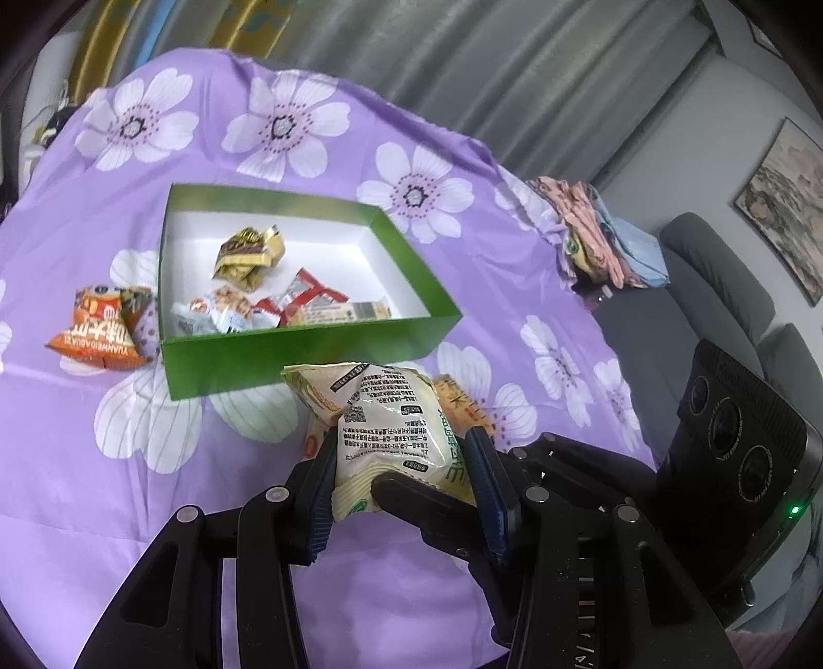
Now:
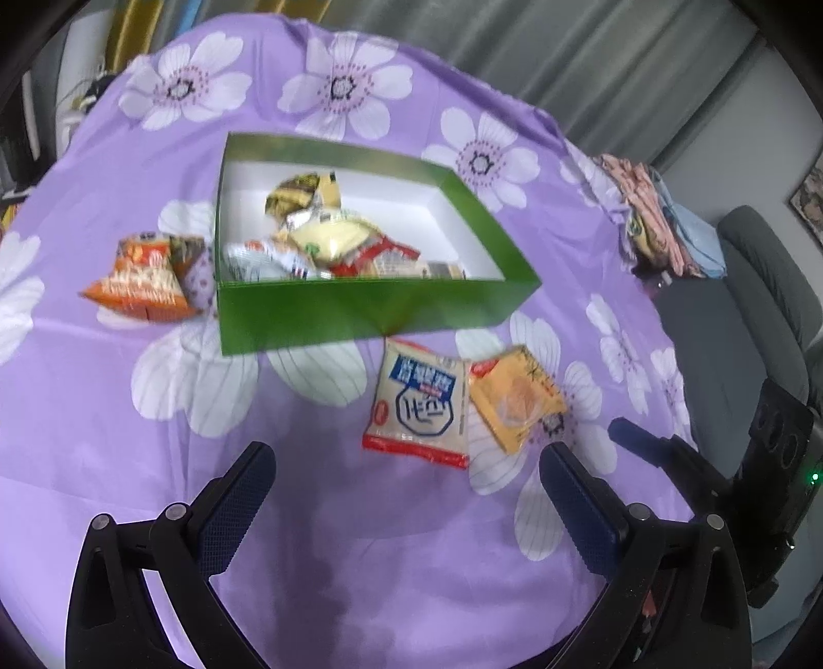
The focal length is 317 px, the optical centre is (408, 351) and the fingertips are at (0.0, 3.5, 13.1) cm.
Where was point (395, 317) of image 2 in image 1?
[324, 358]
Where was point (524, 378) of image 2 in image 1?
[448, 406]
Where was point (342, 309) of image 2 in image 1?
[275, 354]
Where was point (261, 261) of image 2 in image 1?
[203, 320]
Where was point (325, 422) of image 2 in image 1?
[261, 457]
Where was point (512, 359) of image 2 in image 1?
[436, 389]
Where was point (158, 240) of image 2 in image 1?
[111, 294]
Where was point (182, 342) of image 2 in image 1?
[136, 389]
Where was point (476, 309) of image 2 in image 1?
[402, 343]
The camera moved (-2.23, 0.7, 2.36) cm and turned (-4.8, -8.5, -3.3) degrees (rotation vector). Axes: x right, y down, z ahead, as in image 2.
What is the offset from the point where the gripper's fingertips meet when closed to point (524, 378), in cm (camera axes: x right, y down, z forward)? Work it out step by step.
In image 1: (448, 406)
Lens distortion: too large to triangulate
Estimated depth ≈ 25.5 cm
Right of the camera ≈ 9.8 cm
Down from the camera ≈ 2.3 cm
Offset = (right, down, depth) − fingertips = (9.8, 2.3, 25.5) − (0.0, 3.5, 13.1) = (9.8, -1.2, 12.4) cm
Would the fingertips close on that exact spot? no
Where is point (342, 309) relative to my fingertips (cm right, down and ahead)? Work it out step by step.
In image 1: (275, 354)
Lens distortion: too large to triangulate
Estimated depth ≈ 19.2 cm
Right of the camera = (x − centre x) × depth ÷ focal length = (342 − 408) × 19.2 ÷ 317 = -4.0 cm
Down from the camera = (y − centre y) × depth ÷ focal length = (309 − 351) × 19.2 ÷ 317 = -2.5 cm
Offset = (right, down, depth) − fingertips = (-4.0, -2.5, 19.2) − (0.0, 3.5, 13.1) = (-4.0, -6.0, 6.1) cm
Would the fingertips close on that exact spot? no
